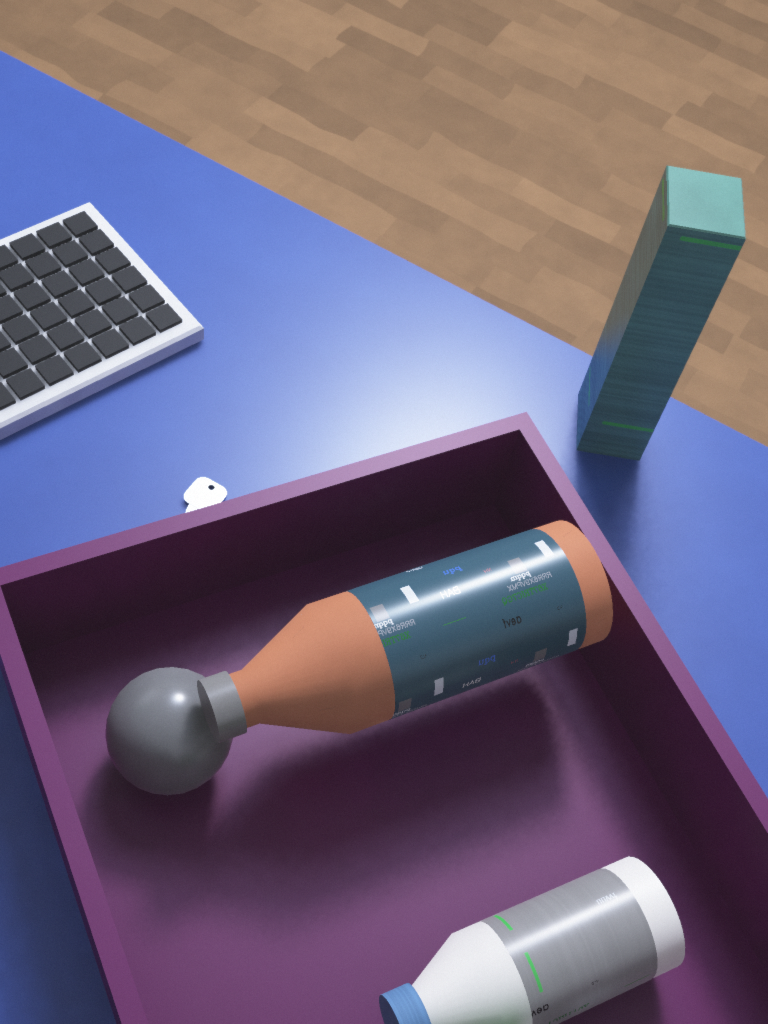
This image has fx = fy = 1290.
At what distance from the camera does the ball at pixel (163, 733) appear? Answer in a sentence.
The camera sees the ball at pixel (163, 733) at a depth of 59.3 centimeters.
Find the distance between the bottle at pixel (420, 637) and the camera. Answer in a sentence.
The depth of the bottle at pixel (420, 637) is 58.9 centimeters.
Estimate the camera's range to the box at pixel (660, 309). Answer in a sentence.
The range from the camera to the box at pixel (660, 309) is 68.6 centimeters.
i need the depth for pixel (107, 841)
Answer in a sentence.
From the viewpoint of this photo, pixel (107, 841) is 62.0 centimeters away.
Guess how far pixel (677, 314) is from the lens. Answer in a sentence.
The estimated depth of pixel (677, 314) from the camera is 68.8 centimeters.
Can you tell how far pixel (93, 93) is from the camera? Answer in a sentence.
The range from the camera to pixel (93, 93) is 207.7 centimeters.
Depth estimate for pixel (725, 882), please. Answer in a sentence.
The distance from the camera to pixel (725, 882) is 63.4 centimeters.
